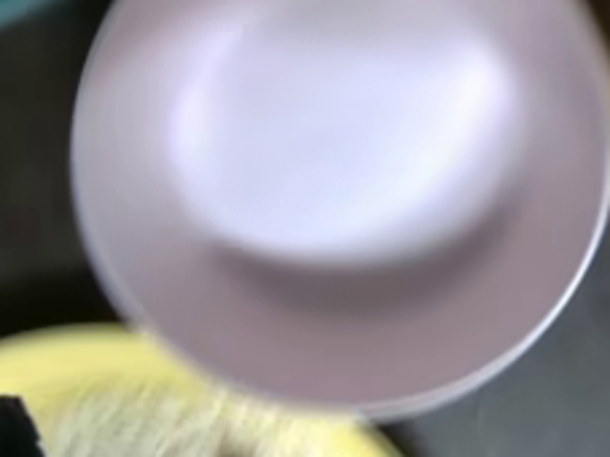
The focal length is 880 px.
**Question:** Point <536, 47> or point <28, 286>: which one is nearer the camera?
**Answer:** point <536, 47>

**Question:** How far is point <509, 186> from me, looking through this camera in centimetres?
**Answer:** approximately 23.1 centimeters

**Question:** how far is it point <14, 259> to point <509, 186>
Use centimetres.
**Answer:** approximately 13.4 centimeters

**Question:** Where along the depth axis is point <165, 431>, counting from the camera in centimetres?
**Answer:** approximately 24.5 centimeters

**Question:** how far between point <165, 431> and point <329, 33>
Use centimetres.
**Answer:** approximately 11.4 centimeters

